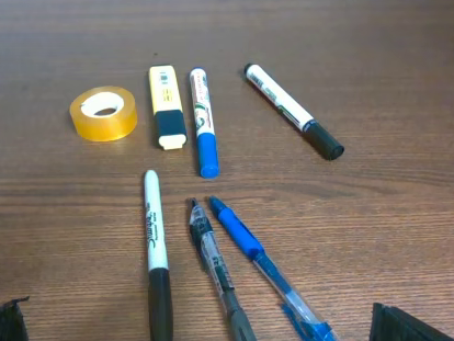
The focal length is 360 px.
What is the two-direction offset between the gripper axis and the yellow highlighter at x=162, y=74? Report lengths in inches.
To center the yellow highlighter at x=162, y=74 on the tool axis, the gripper moves 1.6 in left and 1.3 in up.
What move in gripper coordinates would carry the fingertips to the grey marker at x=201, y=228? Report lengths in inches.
The TCP reaches the grey marker at x=201, y=228 after a tool-frame translation of 0.1 in left, 2.0 in down and 5.3 in forward.
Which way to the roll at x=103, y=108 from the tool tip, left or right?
Left, judging by the image.
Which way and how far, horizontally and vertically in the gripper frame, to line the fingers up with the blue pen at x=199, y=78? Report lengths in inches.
In the gripper frame, pointing the fingers straight at the blue pen at x=199, y=78 calls for a shift of 0.2 in left and 1.2 in up.
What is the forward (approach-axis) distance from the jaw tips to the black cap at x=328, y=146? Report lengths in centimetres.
It's 20.8 cm.
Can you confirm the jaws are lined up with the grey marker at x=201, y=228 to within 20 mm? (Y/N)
N
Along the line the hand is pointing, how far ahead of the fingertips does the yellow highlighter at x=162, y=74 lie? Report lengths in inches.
I'd say 11.4 in.
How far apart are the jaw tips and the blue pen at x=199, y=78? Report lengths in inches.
Distance is 11.2 in.
